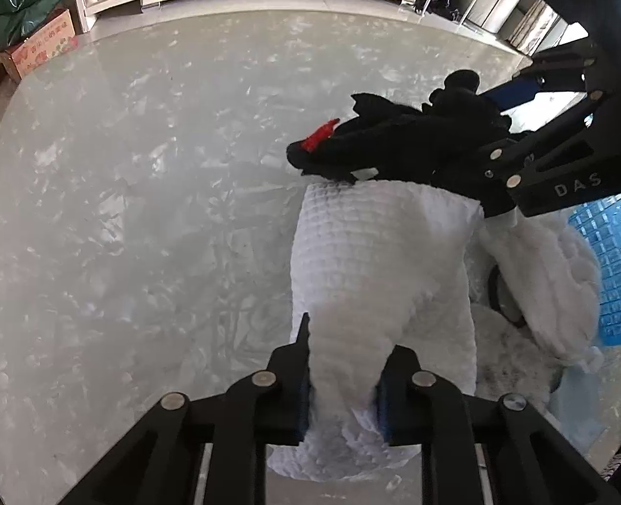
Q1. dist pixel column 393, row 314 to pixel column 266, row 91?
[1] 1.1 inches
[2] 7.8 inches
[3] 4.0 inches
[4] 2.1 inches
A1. 2

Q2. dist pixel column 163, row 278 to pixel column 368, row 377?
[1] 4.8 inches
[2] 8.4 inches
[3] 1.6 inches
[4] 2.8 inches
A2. 1

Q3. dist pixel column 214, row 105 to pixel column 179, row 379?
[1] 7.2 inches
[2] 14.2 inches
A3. 1

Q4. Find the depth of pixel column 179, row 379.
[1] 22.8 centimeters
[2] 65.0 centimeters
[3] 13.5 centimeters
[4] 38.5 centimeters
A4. 3

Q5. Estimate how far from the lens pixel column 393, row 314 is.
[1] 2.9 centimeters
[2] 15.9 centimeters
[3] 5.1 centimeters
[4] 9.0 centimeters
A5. 4

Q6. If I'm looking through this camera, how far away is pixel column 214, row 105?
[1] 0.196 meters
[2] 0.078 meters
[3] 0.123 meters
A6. 1

